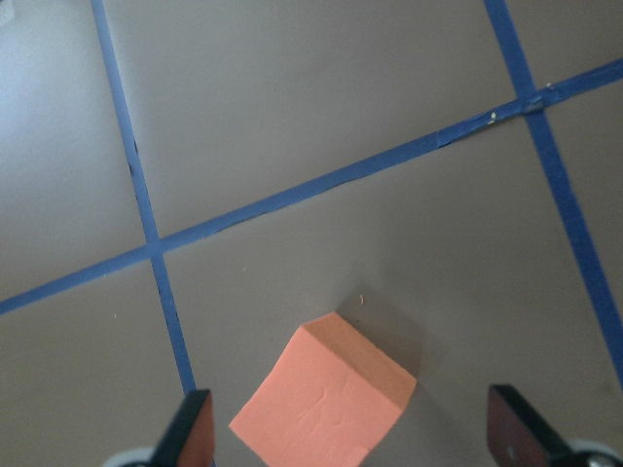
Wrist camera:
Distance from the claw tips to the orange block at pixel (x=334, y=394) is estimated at 4.3 centimeters.
